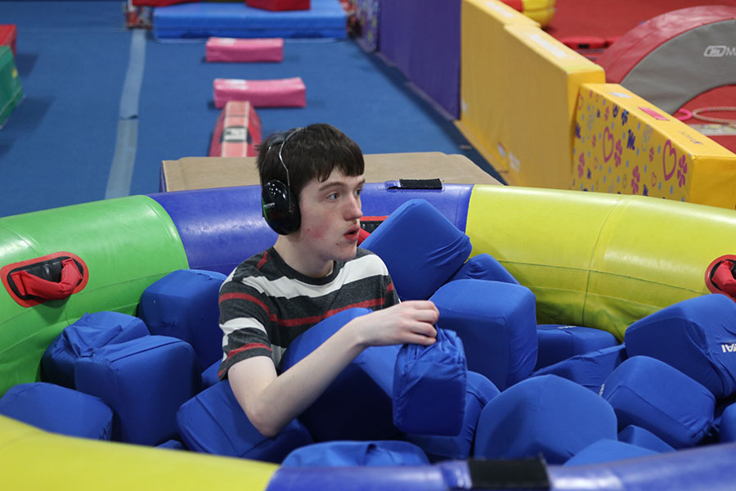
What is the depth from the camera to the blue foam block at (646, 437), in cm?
140.2
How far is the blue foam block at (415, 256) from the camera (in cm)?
195.2
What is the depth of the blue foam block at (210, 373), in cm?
171.0
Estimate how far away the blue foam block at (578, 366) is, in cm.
175.5
